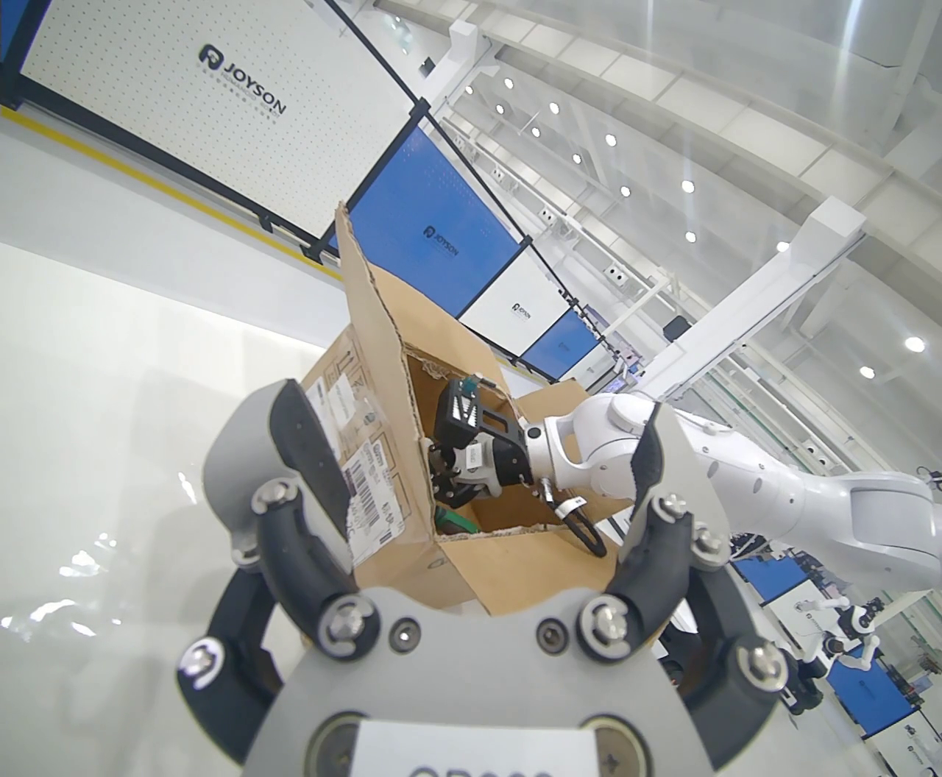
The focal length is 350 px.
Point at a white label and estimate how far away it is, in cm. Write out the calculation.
Location: (374, 519)
Endpoints: (356, 453), (380, 547)
Apparent span = √((380 - 356)² + (547 - 453)²) = 97 px
Physical span ≈ 7.5 cm
Depth = focal length · physical span / apparent span = 350 · 7.5 / 97 = 27.1 cm
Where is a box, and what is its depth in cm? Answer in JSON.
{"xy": [374, 389], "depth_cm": 28.5}
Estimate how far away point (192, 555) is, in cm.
25.3
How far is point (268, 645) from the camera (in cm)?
24.7
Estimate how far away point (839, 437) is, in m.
6.095
